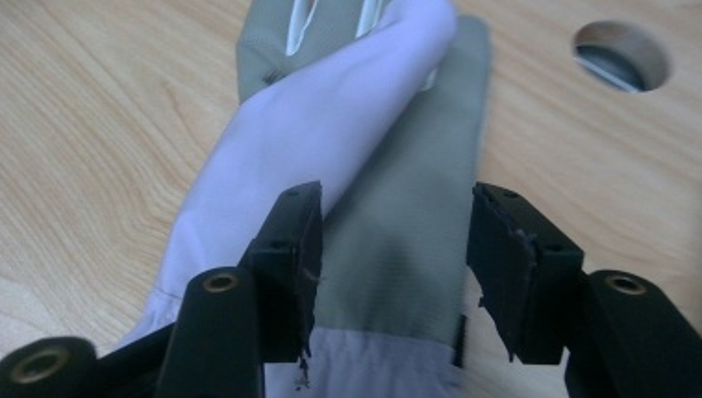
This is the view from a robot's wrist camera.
1. Estimate depth: point 300,191. In centimetres, please.
From the viewpoint of this photo, point 300,191 is 9.7cm away.
2. Point 602,223 is how far from the camera, in centimetres?
Point 602,223 has a depth from the camera of 16.4cm.
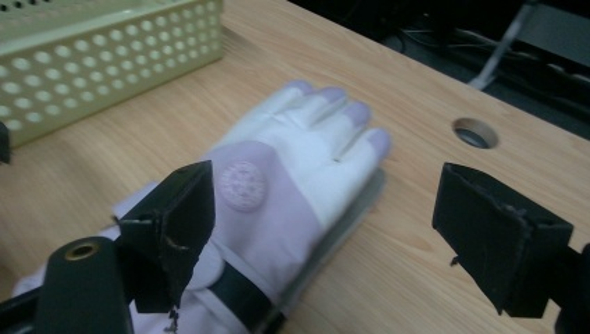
3. Estimate depth: point 333,184. In centimetres, please.
From the viewpoint of this photo, point 333,184 is 18.4cm away.
4. Point 411,255 is how far from the camera, in centimetres?
Point 411,255 has a depth from the camera of 23.0cm.
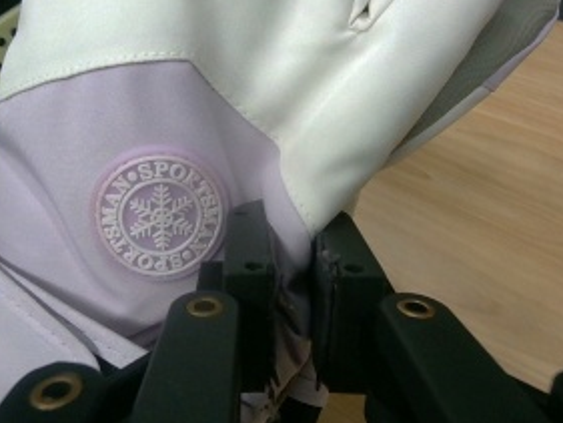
5. Estimate depth: point 301,213. In centimetres, please.
From the viewpoint of this photo, point 301,213 is 9.0cm away.
6. Point 57,355 is how far from the camera, in centimetres?
Point 57,355 has a depth from the camera of 7.2cm.
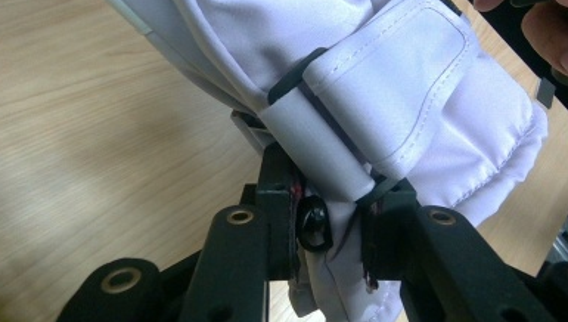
7. Estimate depth: point 388,68. In centimetres, please.
From the viewpoint of this photo, point 388,68 is 7.2cm away.
8. Point 481,99 is how far from the camera, in centimetres?
Point 481,99 has a depth from the camera of 9.4cm.
